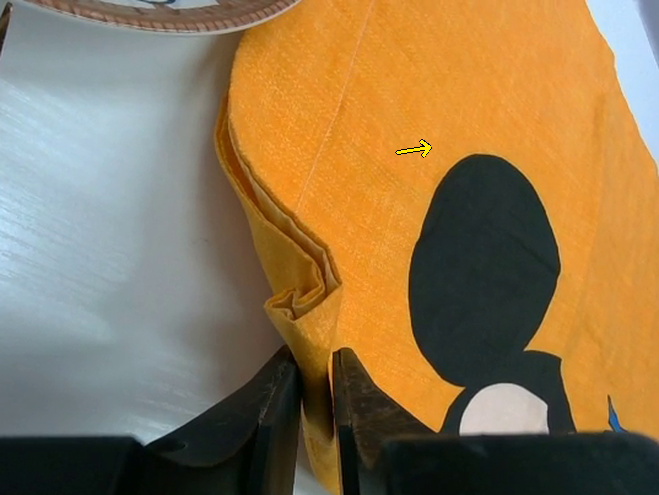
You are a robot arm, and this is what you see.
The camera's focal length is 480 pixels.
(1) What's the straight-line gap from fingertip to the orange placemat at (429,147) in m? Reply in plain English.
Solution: Something like 0.158 metres.
